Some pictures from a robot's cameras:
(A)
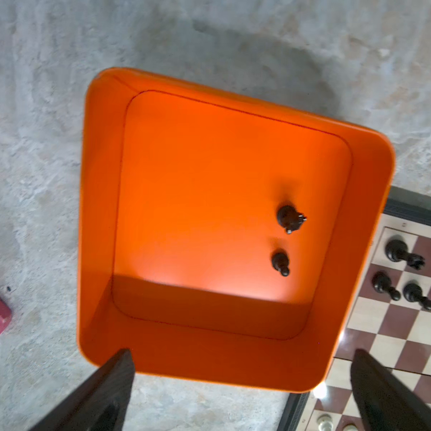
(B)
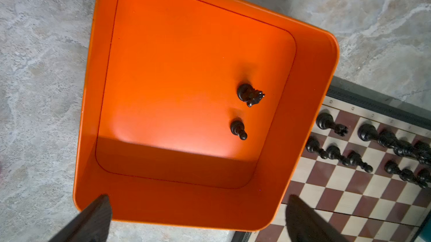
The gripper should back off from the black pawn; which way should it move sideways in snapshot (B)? left
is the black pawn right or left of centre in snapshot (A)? right
